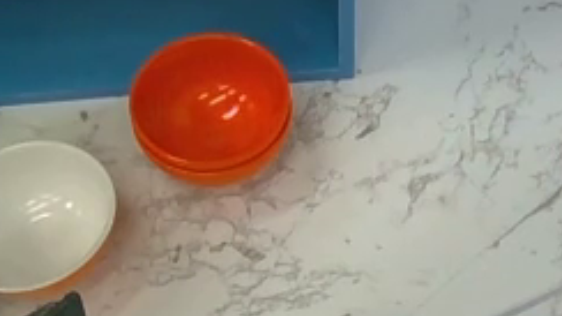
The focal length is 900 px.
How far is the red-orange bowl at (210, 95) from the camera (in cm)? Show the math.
True span ≈ 11.1 cm
Edges: (130, 113), (287, 93)
Span in pixels = √((287 - 130)² + (113 - 93)²) = 158 px
Depth = focal length × true span / span in pixels = 900 × 11.1 / 158 = 63.2 cm
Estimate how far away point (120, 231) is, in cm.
64.8
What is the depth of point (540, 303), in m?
0.618
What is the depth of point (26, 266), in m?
0.623
